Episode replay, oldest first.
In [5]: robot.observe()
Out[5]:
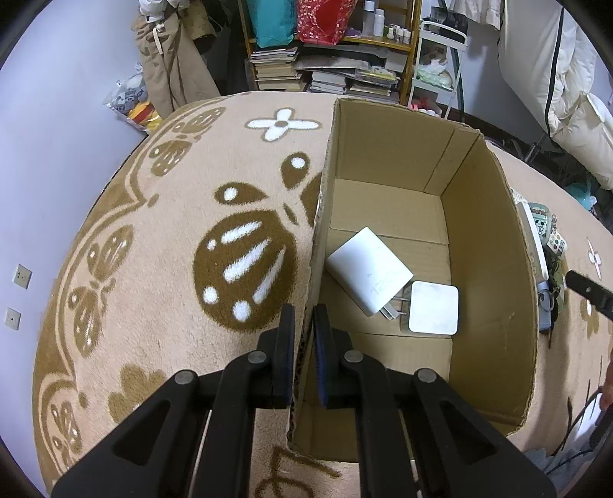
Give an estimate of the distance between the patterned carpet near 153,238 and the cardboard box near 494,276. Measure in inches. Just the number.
13.8

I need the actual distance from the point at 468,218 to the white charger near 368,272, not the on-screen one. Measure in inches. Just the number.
4.5

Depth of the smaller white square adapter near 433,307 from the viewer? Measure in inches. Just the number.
7.1

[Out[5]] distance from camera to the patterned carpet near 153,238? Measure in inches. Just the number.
9.7

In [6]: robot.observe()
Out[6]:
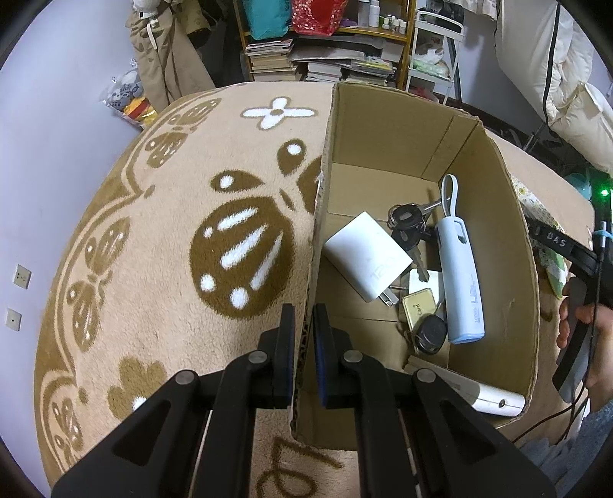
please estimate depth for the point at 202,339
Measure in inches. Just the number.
7.5

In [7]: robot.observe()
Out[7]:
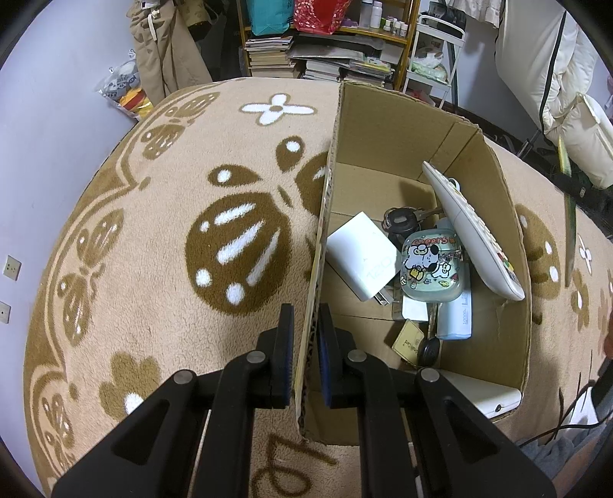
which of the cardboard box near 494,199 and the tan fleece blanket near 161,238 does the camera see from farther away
tan fleece blanket

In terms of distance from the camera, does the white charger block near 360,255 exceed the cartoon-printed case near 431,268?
yes

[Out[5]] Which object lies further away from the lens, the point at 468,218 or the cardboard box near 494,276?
point at 468,218

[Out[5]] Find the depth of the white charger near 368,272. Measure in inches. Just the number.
7.4

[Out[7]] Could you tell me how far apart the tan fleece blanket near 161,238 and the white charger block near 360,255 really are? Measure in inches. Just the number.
8.0

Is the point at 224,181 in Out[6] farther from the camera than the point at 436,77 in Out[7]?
no

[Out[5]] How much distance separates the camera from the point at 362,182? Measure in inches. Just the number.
10.2

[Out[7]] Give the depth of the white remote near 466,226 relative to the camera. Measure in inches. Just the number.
5.1

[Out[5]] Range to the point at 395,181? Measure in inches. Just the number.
9.7

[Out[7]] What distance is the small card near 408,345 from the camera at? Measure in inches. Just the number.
6.8

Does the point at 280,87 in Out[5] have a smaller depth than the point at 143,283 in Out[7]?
no

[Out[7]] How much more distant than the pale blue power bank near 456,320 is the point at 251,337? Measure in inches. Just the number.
1.4

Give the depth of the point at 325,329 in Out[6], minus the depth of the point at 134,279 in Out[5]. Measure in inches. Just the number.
-5.3

